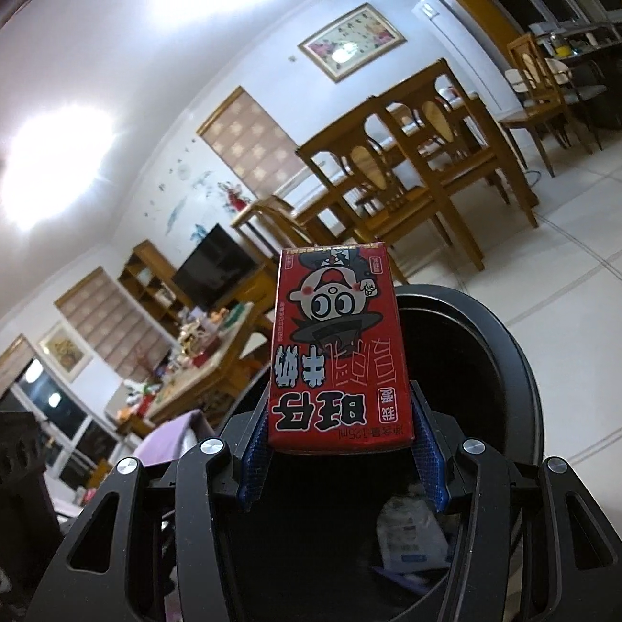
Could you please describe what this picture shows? A gripper holds a red Want Want milk carton over a black bin in a brightly lit home with wooden chairs, tables and a tiled floor.
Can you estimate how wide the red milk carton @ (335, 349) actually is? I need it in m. Close to 0.048 meters.
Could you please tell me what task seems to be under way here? Throwing away a drink carton
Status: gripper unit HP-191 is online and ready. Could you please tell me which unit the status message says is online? HP-191
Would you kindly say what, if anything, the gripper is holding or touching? It is holding a red milk carton with a cartoon face on it.
